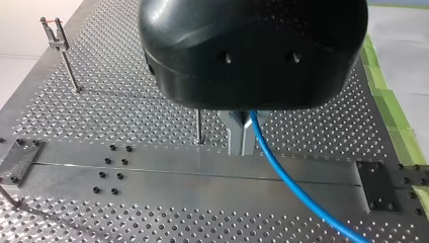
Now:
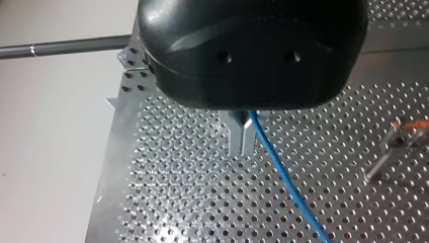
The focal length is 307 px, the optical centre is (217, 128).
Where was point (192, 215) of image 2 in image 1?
out of view
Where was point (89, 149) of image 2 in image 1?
out of view
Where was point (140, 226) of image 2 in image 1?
out of view
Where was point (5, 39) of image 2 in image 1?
out of view
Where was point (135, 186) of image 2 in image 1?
out of view
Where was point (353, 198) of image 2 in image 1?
out of view
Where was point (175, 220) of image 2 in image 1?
out of view
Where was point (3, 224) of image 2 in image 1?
out of view
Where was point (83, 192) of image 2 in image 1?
out of view
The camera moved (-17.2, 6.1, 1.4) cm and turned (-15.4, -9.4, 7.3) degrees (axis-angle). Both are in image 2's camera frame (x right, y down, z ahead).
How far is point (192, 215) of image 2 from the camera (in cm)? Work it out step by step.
In image 1: out of view, so can't triangulate
Depth by eye ~ 44.7 cm
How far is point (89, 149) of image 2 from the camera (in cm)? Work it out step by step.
In image 1: out of view, so can't triangulate
Depth by eye ~ 136.6 cm
